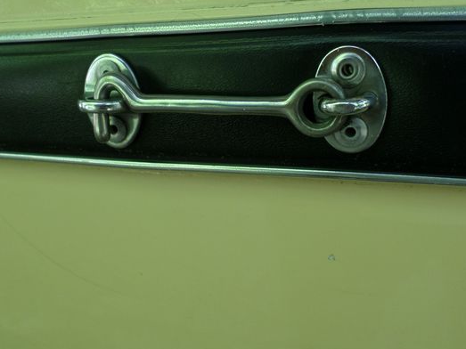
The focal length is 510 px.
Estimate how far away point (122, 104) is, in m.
0.19
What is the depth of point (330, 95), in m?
0.19
